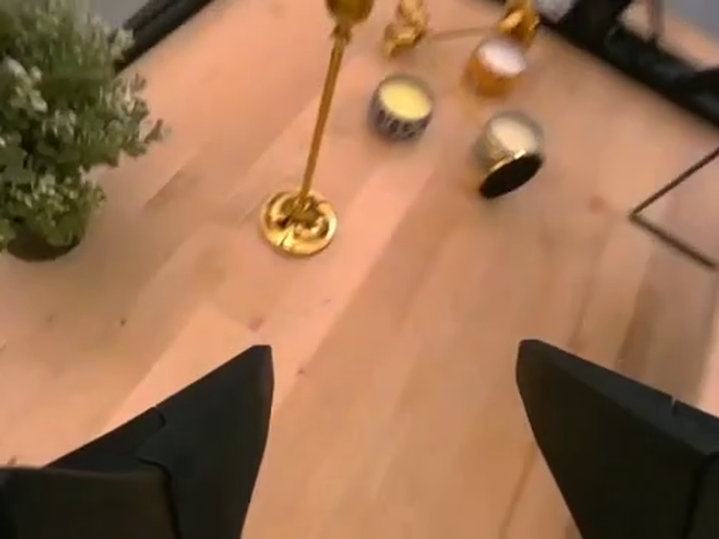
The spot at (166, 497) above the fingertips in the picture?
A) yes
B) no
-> B) no
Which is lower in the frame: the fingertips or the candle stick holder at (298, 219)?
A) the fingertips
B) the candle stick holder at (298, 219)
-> A) the fingertips
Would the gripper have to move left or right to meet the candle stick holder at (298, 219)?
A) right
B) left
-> B) left
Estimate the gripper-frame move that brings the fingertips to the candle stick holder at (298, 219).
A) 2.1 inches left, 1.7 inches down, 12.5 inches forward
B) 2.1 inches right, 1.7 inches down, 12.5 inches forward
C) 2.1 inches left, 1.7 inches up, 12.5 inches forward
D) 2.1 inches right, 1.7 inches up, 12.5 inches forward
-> A) 2.1 inches left, 1.7 inches down, 12.5 inches forward
